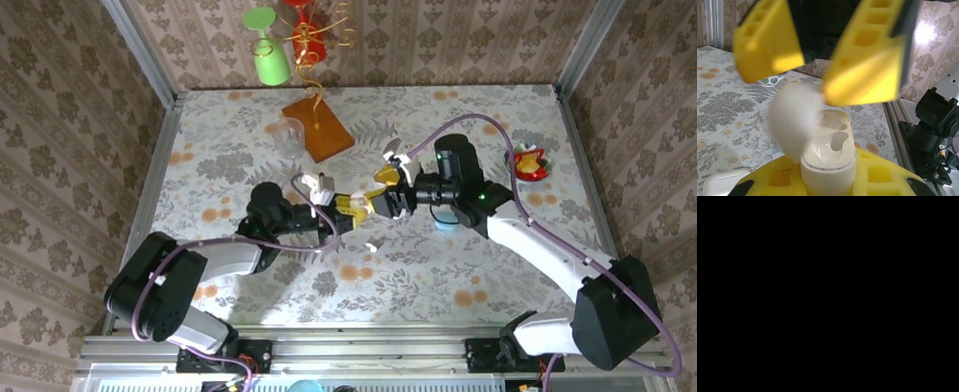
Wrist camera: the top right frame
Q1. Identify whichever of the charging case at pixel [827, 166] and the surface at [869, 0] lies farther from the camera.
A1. The surface at [869, 0].

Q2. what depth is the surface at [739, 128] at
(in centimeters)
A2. 35.7 cm.

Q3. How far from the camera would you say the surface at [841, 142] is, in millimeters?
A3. 71 mm.

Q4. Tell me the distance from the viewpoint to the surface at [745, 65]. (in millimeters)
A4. 102 mm.

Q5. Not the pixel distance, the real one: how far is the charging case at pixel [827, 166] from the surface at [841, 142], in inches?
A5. 0.6 in.

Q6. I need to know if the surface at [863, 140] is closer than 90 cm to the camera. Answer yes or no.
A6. Yes.

